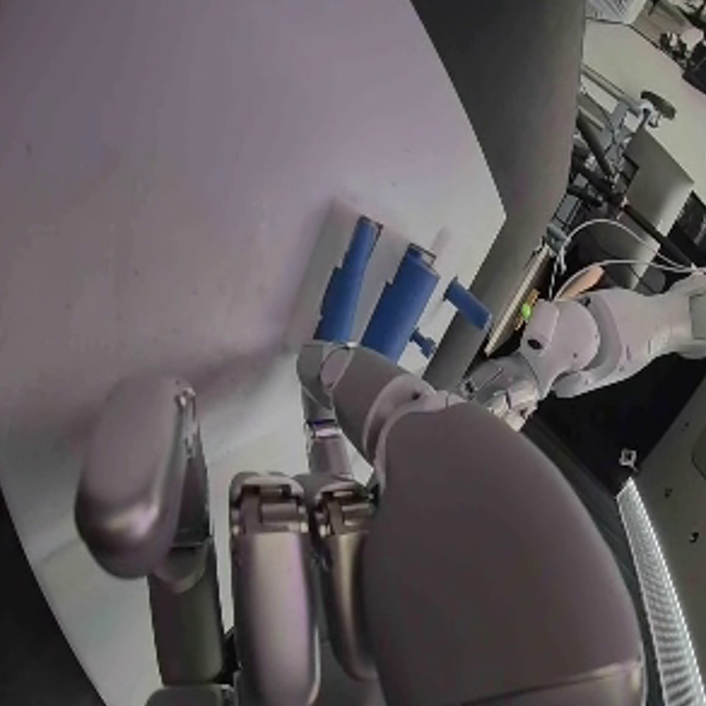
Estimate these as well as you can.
Pick the farther one: the point at x=389, y=309 or the point at x=189, y=314.
A: the point at x=189, y=314
B: the point at x=389, y=309
B: the point at x=389, y=309

Quick check: how far is the point at x=557, y=237 from the point at x=266, y=393?
A: 145.2 cm
B: 73.3 cm
C: 287.3 cm
A: 145.2 cm

Would you say the point at x=603, y=355 is behind the point at x=266, y=393, depth-wise, from the camera's view?
A: Yes
B: No
A: Yes

Guess how far the point at x=427, y=275 is from the lens.
A: 15.4 cm
B: 2.2 cm
C: 4.2 cm
D: 8.0 cm
A: 15.4 cm

please estimate depth for the point at x=374, y=126
A: 11.8 cm
B: 24.1 cm
A: 11.8 cm

Any idea how far the point at x=427, y=275 is from the point at x=374, y=126?
A: 1.2 cm
B: 2.0 cm
C: 6.1 cm
D: 3.5 cm
C: 6.1 cm

